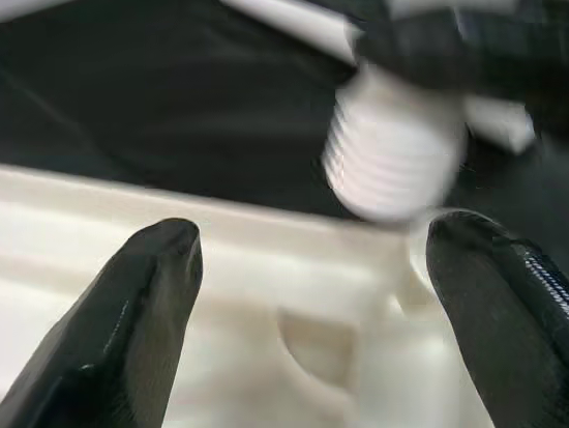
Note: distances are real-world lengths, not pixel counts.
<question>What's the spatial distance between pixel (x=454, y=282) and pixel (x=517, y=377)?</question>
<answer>24 mm.</answer>
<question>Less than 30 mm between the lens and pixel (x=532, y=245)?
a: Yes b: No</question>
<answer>b</answer>
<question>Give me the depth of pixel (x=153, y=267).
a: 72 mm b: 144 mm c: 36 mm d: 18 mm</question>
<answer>a</answer>
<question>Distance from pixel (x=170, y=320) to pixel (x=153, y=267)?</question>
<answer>13 mm.</answer>
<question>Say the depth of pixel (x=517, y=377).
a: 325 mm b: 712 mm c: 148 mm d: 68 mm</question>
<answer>d</answer>
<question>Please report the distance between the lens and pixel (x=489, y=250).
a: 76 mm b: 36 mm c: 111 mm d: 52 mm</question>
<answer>a</answer>
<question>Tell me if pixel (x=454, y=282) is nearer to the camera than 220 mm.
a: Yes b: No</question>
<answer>a</answer>
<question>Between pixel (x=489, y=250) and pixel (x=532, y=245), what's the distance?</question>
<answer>7 mm.</answer>
